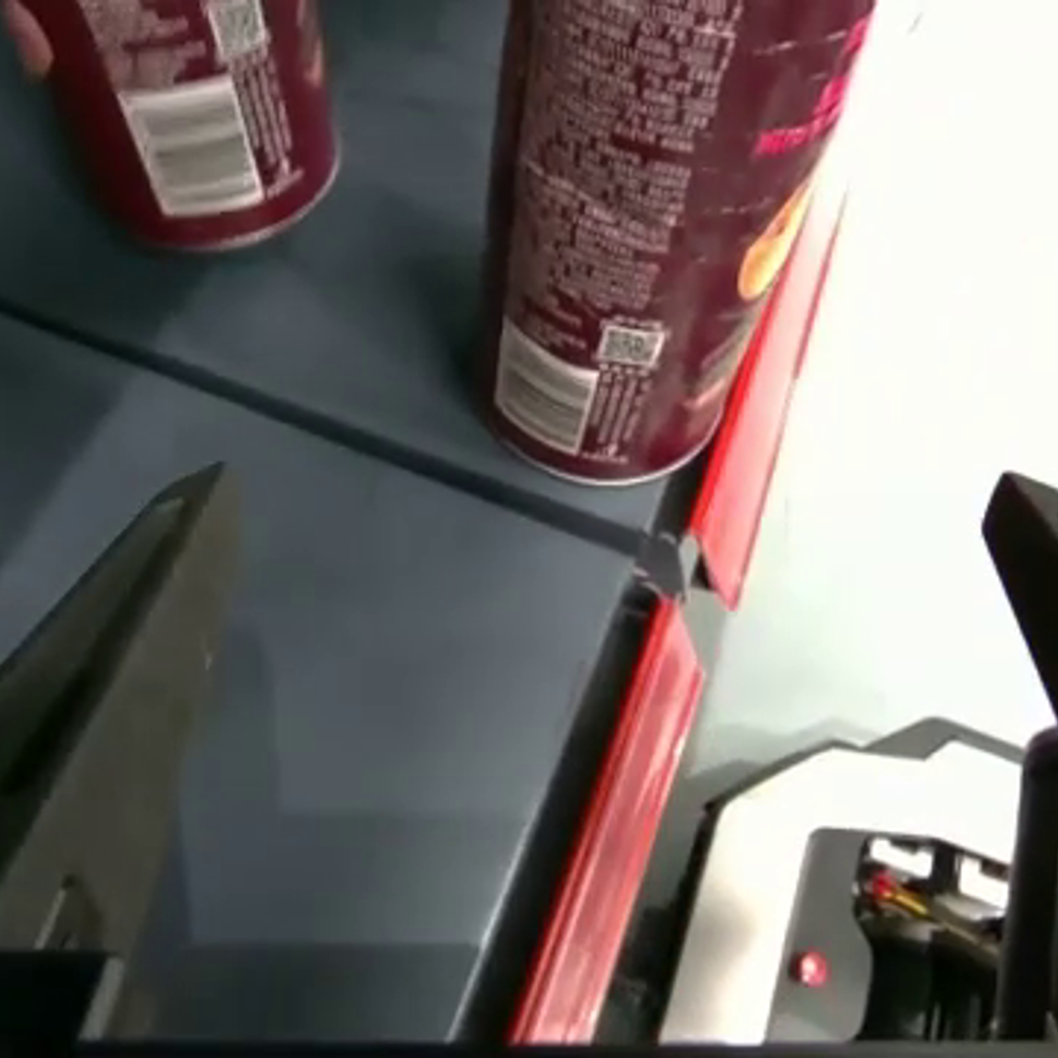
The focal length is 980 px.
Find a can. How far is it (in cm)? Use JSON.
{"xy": [671, 104], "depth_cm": 14.6}
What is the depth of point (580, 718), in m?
0.218
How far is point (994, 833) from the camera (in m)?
0.992
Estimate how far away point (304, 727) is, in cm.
20.9
